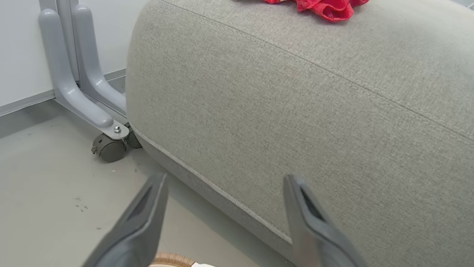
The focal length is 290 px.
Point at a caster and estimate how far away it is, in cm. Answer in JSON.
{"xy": [108, 148], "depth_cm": 56.7}
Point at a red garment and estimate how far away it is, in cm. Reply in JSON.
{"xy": [331, 2], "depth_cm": 32.2}
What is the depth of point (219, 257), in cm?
47.9
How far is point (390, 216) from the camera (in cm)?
28.6
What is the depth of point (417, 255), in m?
0.288
